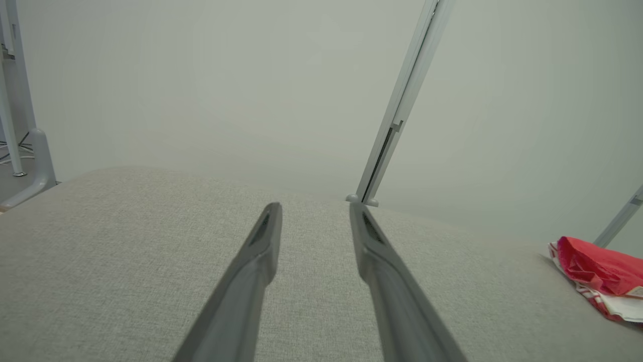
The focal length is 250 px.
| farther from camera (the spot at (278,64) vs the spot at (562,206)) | spot at (562,206) |
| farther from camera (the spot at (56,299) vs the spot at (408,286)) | spot at (56,299) |
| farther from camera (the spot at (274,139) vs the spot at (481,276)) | spot at (274,139) |
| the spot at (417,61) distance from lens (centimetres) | 65.2 |
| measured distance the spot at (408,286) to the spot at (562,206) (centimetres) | 118.7 |
